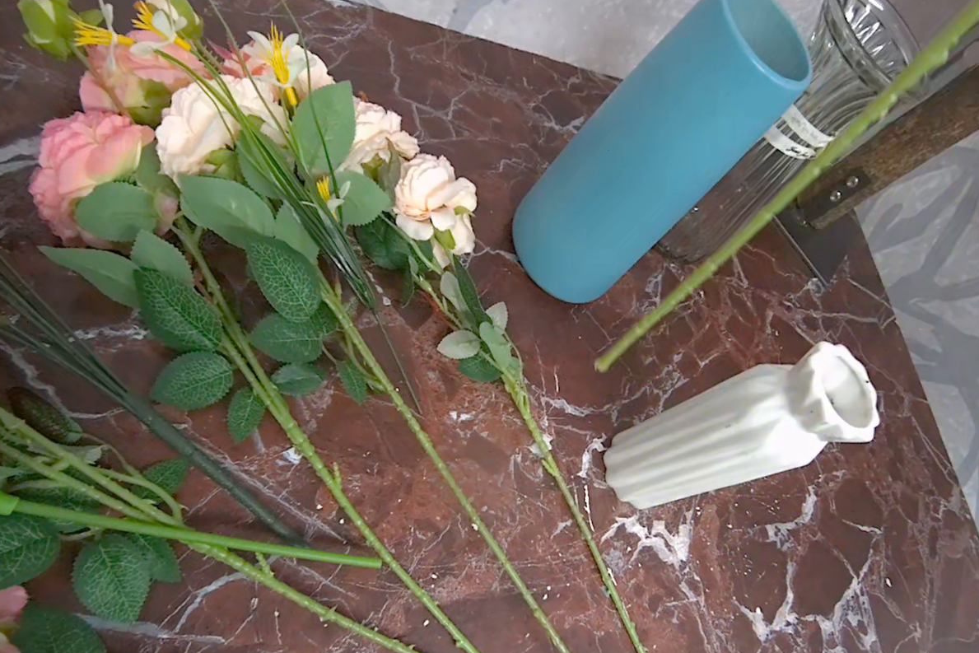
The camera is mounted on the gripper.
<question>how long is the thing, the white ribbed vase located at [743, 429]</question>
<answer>7.2 inches</answer>
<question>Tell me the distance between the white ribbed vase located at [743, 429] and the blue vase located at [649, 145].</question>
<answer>6.6 inches</answer>
